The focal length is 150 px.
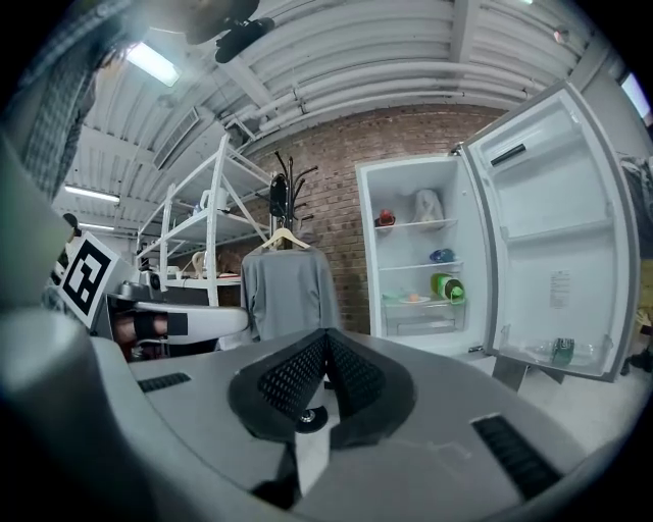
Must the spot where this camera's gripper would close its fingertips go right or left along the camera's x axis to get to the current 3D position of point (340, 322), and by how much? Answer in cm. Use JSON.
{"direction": "right", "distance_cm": 6.8}

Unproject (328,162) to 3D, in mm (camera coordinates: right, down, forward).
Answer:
(3, -854, 1238)

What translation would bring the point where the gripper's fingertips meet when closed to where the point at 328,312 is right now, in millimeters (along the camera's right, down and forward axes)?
(9, 202, 610)

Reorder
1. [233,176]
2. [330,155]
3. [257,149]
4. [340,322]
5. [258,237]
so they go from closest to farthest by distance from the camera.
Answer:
[340,322]
[233,176]
[330,155]
[258,237]
[257,149]

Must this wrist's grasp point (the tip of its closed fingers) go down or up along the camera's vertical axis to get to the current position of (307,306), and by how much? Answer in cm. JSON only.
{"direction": "down", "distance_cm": 17.4}

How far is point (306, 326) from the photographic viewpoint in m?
0.712

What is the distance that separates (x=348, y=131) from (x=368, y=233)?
1.246 meters

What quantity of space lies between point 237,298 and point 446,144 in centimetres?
238.1

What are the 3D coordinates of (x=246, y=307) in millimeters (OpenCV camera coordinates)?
(-417, 248, 723)

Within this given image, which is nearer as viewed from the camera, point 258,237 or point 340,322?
point 340,322

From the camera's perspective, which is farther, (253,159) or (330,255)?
(253,159)

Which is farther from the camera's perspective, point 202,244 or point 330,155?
point 202,244

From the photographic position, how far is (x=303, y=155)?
1.330 m

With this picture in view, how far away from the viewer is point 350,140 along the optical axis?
3.840 ft

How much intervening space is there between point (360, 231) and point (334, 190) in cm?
42.1

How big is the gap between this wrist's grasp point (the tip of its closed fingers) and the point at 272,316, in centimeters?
71.0

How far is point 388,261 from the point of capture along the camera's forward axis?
0.934 meters

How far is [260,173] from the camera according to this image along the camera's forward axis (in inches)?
49.47

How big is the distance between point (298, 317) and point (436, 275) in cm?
74.4

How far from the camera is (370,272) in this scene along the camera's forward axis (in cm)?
56.8

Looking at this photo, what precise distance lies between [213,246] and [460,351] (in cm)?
125.1

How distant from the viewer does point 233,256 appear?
1503 millimetres

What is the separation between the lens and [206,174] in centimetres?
93.1

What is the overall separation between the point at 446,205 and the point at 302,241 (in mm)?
777

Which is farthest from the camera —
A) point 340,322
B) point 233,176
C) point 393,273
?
point 233,176

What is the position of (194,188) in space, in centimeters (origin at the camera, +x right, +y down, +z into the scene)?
(-117.7, -62.9, 104.4)

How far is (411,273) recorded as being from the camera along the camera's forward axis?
0.884 meters
